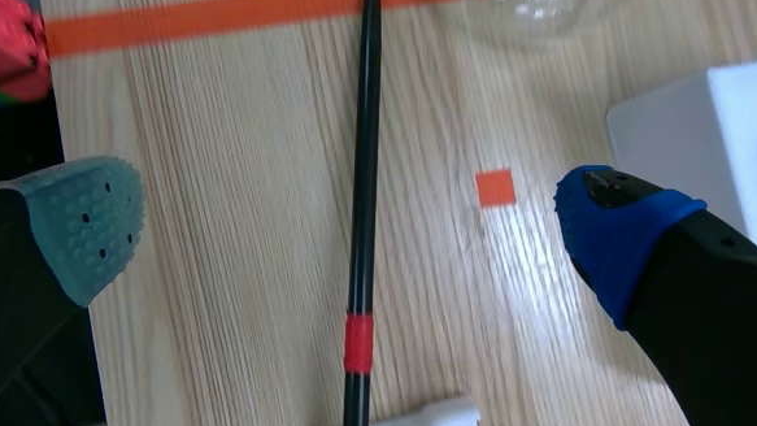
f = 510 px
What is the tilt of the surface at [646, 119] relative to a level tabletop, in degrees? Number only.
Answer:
89
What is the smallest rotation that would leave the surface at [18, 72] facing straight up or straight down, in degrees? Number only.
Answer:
86
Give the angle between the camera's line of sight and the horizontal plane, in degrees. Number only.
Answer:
84
